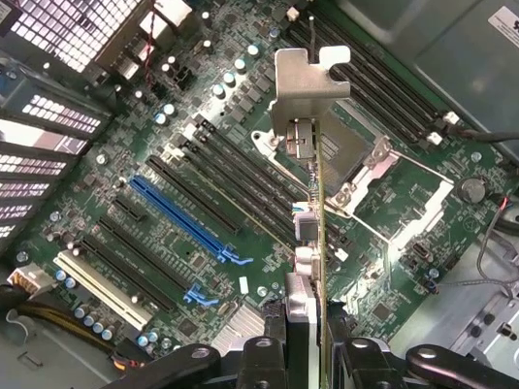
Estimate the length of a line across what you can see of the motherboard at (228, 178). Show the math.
True span ≈ 29.4 cm
Endpoints: (116, 94), (410, 314)
Span in the image = √((410 - 116)² + (314 - 94)²) = 367 px
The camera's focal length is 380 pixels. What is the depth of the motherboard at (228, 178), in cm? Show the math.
Distance from the camera = focal length × true span / span in the image = 380 × 29.4 / 367 = 30.4 cm
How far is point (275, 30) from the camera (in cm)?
29.5
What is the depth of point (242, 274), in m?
0.306
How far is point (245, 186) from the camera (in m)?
0.302
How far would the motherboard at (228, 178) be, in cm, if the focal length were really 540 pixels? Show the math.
Distance from the camera = focal length × true span / span in the image = 540 × 29.4 / 367 = 43.3 cm
